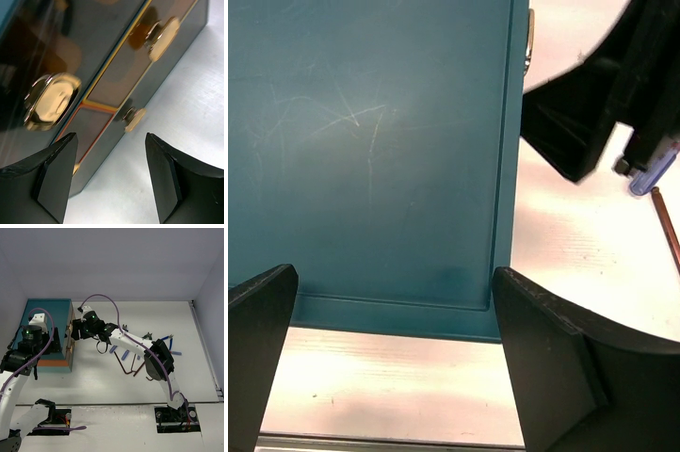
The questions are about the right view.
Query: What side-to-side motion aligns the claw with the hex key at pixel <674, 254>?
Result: 30.5 cm right
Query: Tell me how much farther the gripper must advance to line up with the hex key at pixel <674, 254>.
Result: ~15.9 cm
